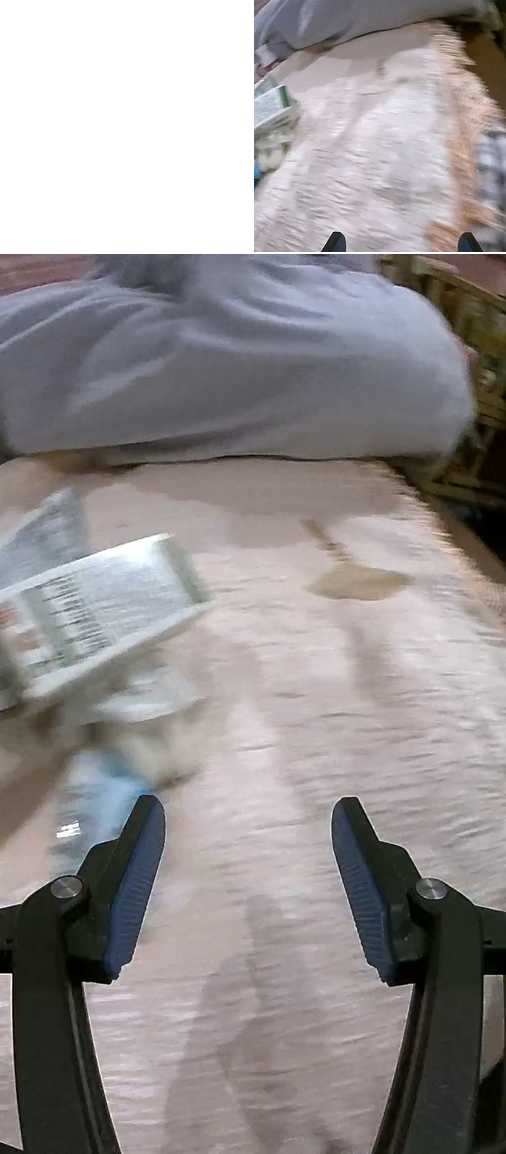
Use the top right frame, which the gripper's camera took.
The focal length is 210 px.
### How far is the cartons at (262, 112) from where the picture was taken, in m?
around 0.265 meters

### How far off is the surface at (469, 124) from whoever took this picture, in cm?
around 16.4 centimeters

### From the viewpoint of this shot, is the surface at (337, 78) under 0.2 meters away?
no

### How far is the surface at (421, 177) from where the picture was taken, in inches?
around 6.2 inches

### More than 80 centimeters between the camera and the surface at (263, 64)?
no

